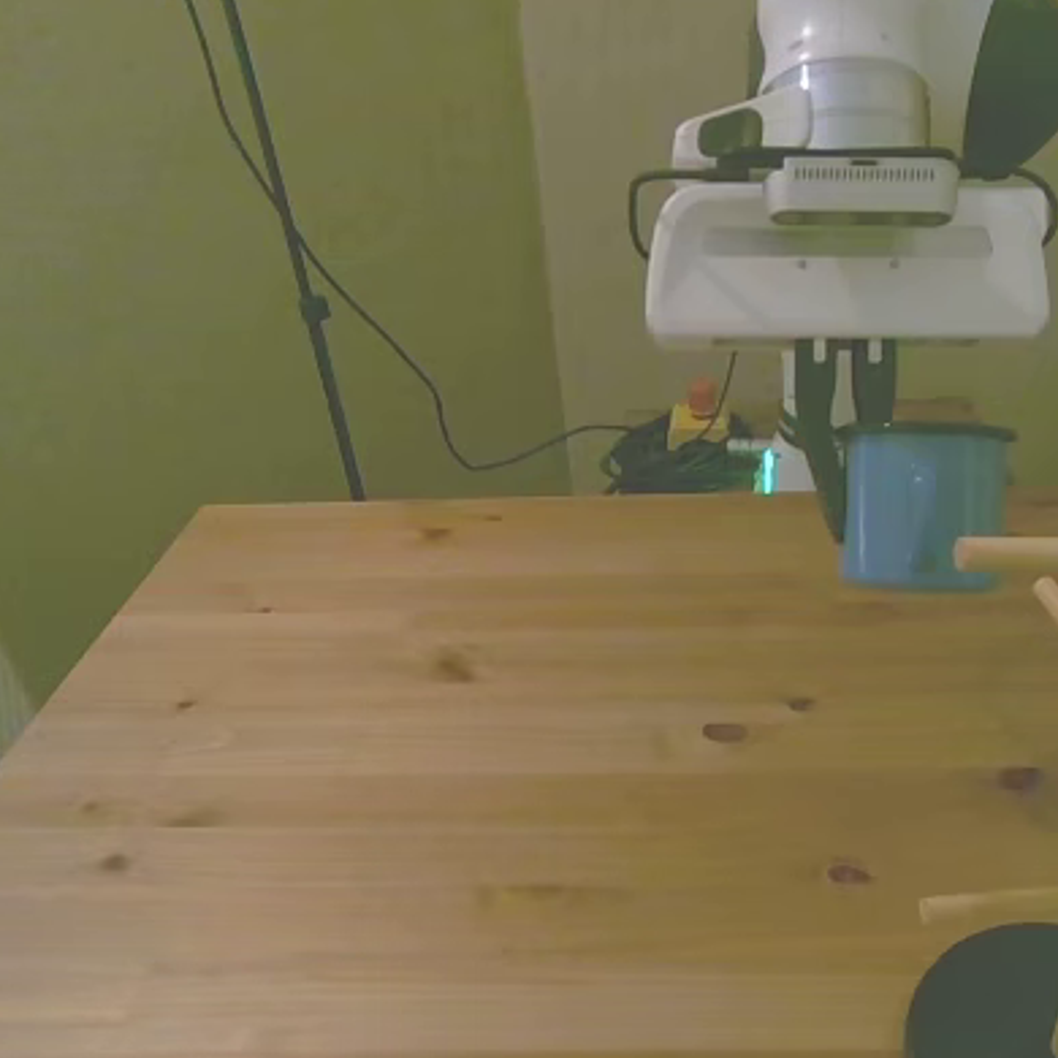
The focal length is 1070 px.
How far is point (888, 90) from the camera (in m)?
0.506
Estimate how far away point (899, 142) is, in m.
0.508
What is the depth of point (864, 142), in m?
0.502
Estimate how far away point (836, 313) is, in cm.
52.3
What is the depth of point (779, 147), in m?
0.511
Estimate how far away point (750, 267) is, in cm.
52.5
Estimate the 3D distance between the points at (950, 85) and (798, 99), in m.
0.128
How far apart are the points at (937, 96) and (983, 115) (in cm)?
2.8
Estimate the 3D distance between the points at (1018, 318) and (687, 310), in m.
0.162
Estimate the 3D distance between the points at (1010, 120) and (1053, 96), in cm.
2.7
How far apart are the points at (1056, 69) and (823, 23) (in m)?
0.155
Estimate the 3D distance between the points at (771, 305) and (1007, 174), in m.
0.143
